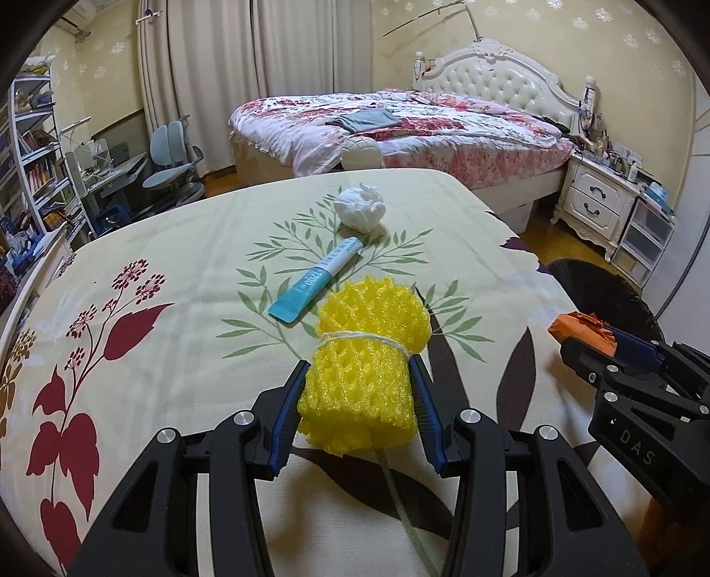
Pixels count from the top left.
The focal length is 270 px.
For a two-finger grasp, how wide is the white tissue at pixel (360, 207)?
4.3 cm wide.
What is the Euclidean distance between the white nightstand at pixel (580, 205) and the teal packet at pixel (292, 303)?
Estimated: 194.8 cm.
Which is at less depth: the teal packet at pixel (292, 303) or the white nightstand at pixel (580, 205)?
Going with the teal packet.
